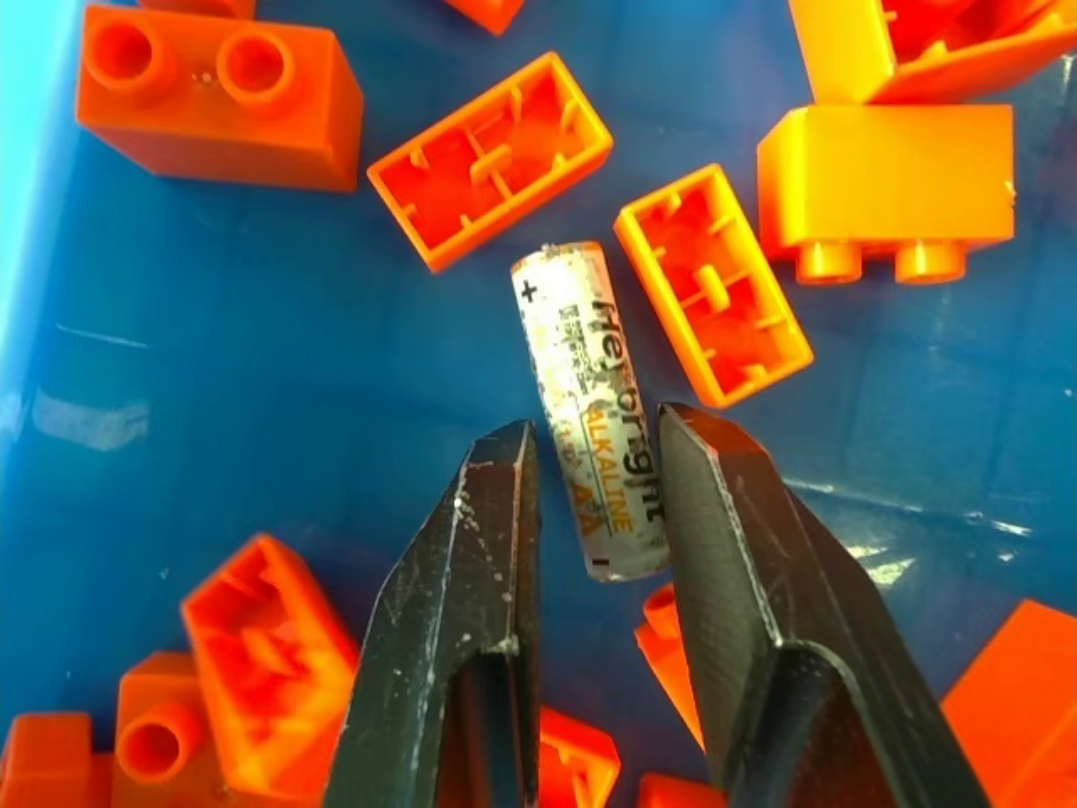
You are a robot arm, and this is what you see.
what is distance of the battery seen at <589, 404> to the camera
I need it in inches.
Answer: About 3.9 inches from the camera.
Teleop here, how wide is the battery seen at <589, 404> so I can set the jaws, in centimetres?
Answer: Roughly 1.4 centimetres.
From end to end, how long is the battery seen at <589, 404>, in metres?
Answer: It's about 0.050 metres long.
